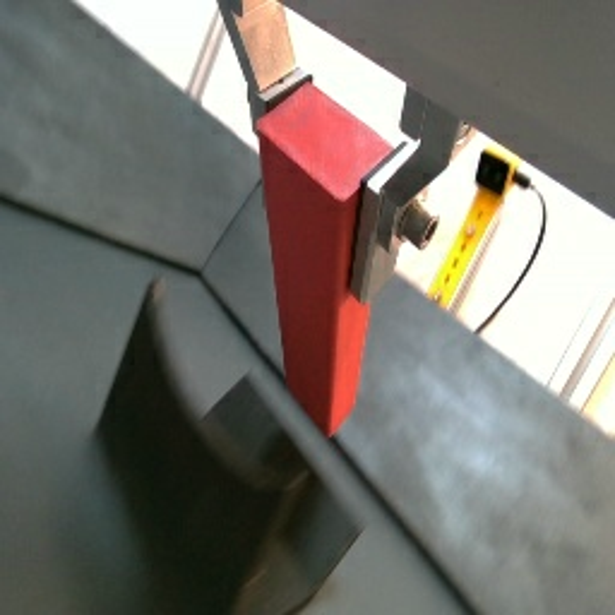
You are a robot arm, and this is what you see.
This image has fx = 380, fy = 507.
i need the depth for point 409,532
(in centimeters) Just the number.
32.4
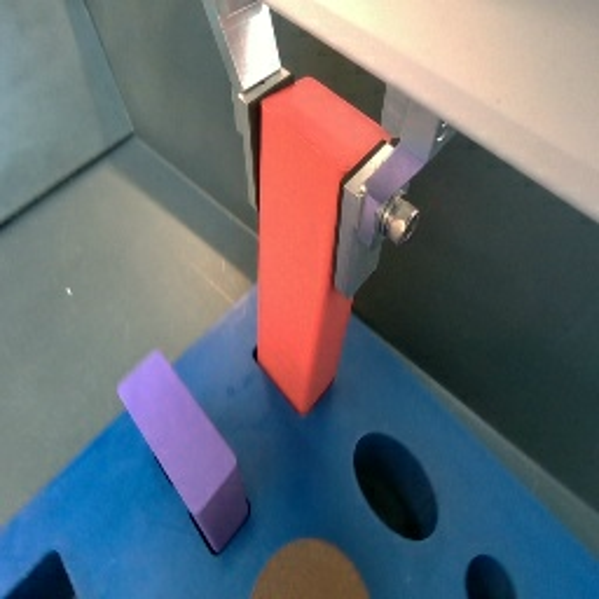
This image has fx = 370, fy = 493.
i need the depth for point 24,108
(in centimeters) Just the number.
33.7
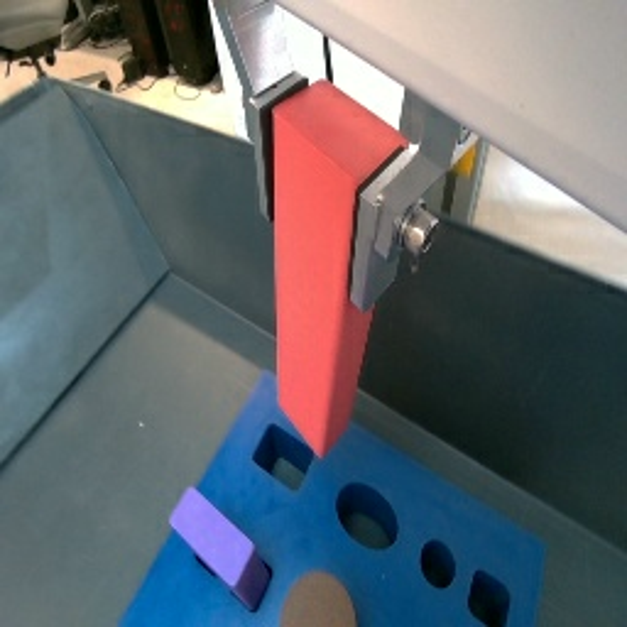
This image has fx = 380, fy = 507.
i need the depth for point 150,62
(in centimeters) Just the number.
231.3
